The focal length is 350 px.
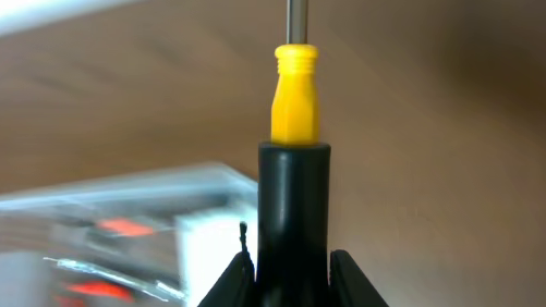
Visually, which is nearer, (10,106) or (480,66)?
(480,66)

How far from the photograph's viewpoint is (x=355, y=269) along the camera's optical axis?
8.0cm

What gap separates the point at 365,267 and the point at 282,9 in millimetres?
253

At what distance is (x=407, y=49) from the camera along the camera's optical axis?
299 millimetres

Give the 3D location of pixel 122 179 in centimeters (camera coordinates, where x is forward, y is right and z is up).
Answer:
(39.7, -16.6, -2.8)

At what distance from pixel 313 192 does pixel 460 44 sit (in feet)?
0.88

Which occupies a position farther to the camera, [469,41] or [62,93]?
[62,93]

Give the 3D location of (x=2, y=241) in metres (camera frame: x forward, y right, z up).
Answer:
(0.457, -0.339, -0.110)

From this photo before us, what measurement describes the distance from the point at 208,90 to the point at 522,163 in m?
0.29

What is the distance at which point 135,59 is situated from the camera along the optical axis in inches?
16.22

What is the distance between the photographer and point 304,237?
0.259 ft

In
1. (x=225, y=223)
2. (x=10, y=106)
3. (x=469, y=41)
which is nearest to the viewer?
(x=469, y=41)

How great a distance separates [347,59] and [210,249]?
0.727ft

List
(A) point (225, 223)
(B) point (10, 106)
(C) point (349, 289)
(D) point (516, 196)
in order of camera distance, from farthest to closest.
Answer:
(B) point (10, 106) → (A) point (225, 223) → (D) point (516, 196) → (C) point (349, 289)

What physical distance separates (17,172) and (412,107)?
1.569 ft

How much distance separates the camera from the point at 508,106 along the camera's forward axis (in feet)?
0.87

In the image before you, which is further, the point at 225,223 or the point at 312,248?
the point at 225,223

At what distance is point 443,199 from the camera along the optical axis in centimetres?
27.5

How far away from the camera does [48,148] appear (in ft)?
1.47

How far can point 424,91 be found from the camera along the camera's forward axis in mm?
289

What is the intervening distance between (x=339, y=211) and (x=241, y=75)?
0.17 meters

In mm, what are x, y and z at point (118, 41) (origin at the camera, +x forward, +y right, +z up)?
(425, -183, 133)

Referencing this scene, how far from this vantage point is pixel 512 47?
268mm
